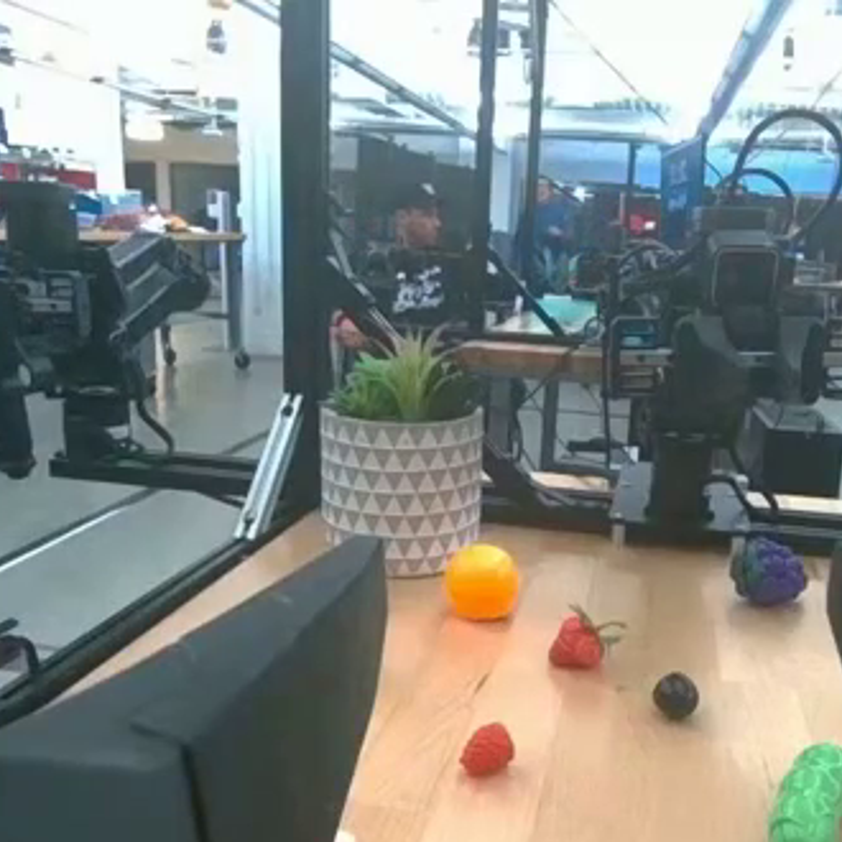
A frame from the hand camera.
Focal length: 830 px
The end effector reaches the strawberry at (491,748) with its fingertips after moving 33 mm left, 227 mm down and 240 mm forward.
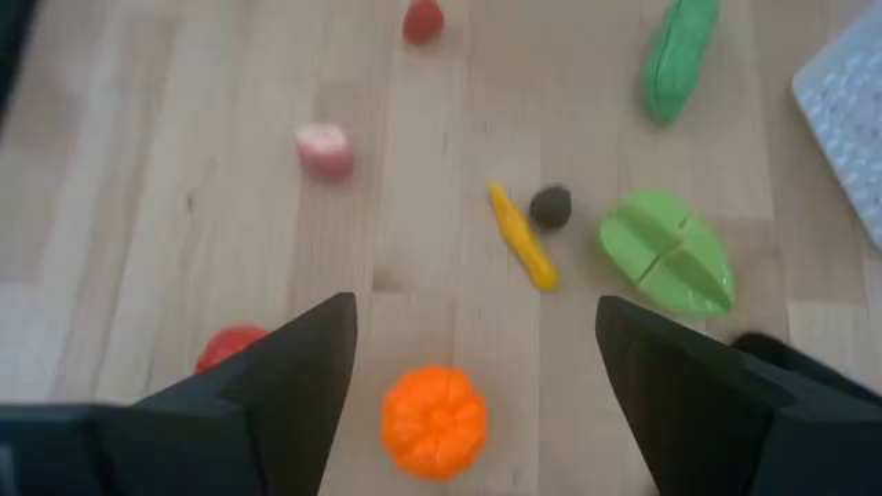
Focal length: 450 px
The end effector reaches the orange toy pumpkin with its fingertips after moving 13 mm left, 84 mm down and 69 mm forward.
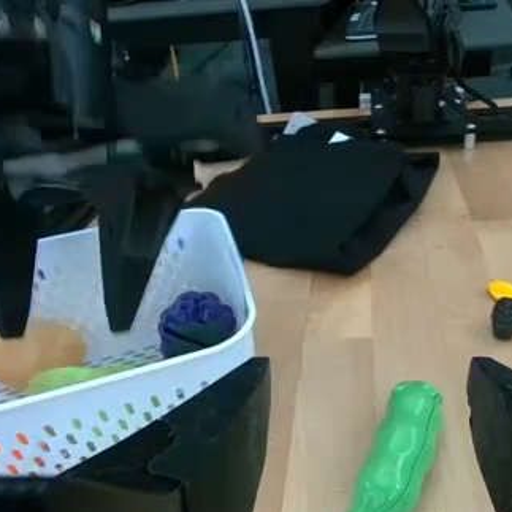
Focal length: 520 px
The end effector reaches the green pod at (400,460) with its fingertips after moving 24 mm right, 96 mm down and 95 mm forward.
